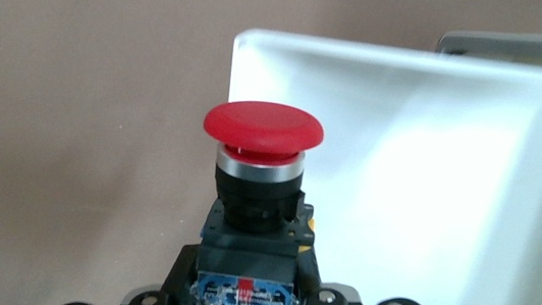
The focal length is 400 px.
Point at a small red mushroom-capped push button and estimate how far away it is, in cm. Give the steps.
Pixel: (263, 134)
Edges: (205, 127), (322, 139)
Size in pixels = √((322 − 205)² + (139 − 127)²) = 118 px
Actual size ≈ 3.9 cm
Distance = focal length × actual size / size in pixels = 400 × 3.9 / 118 = 13.2 cm
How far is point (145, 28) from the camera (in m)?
0.34
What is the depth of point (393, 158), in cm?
22.4
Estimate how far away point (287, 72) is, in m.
0.21
